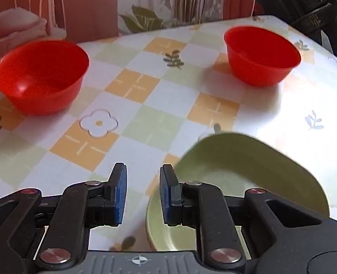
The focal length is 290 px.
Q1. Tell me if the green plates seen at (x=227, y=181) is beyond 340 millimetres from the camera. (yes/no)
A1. No

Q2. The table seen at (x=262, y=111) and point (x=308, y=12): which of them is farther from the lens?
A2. Point (x=308, y=12)

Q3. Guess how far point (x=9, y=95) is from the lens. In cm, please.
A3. Roughly 27.4 centimetres

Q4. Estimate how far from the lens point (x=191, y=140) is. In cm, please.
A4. Roughly 32.8 centimetres

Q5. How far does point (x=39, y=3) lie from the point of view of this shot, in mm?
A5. Roughly 456 millimetres

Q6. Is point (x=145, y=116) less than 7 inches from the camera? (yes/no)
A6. No

